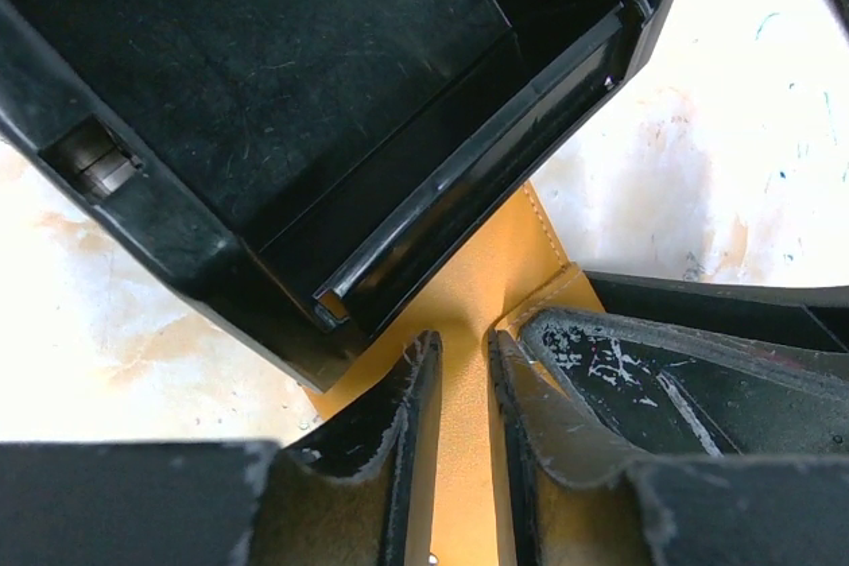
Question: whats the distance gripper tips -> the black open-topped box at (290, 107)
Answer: 2.9 in

